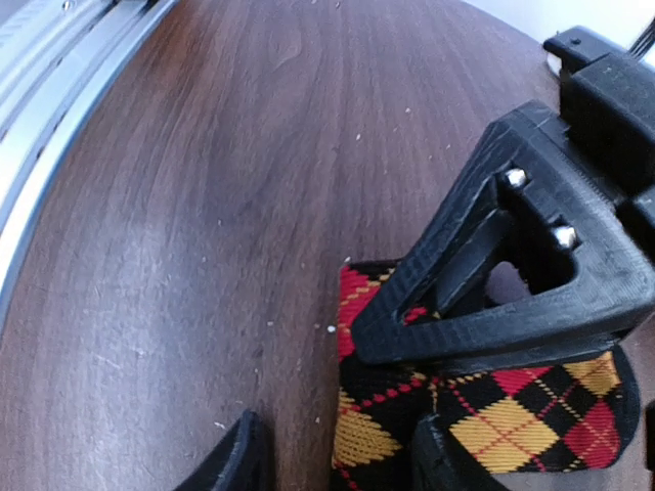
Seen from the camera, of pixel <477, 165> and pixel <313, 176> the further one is pixel <313, 176>.
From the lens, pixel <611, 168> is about 6 cm away.
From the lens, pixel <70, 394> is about 8 cm away.
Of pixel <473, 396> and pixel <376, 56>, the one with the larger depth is pixel <376, 56>.
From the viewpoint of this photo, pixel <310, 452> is 10 cm away.
